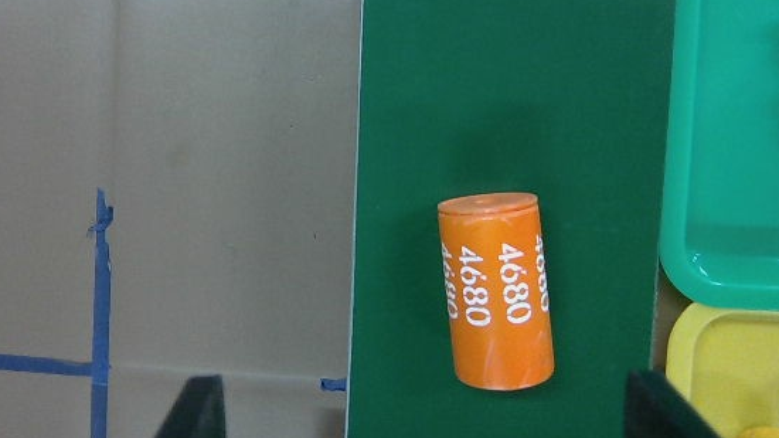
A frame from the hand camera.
Prompt: What's the horizontal direction, as seen in this image, that the yellow tray near <745, 365> should be moved to line up with the gripper?
Response: Left

Prompt: Image question: is the yellow tray near <745, 365> up or down from the orange cylinder?
Response: Down

Prompt: The yellow tray near <745, 365>: which way does the orange cylinder have to move to get there, right or left?
Response: Right

